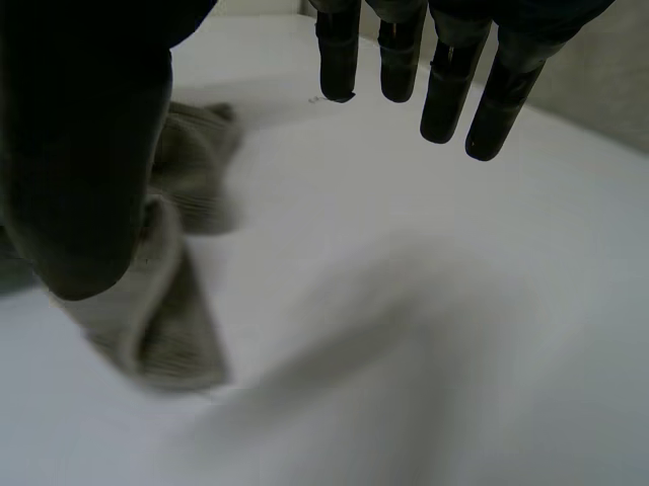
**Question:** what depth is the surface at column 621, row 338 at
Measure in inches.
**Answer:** 10.9

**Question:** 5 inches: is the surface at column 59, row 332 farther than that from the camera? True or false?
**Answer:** true

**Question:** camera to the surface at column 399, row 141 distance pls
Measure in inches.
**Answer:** 18.4

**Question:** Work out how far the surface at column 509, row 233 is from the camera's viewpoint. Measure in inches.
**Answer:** 14.1

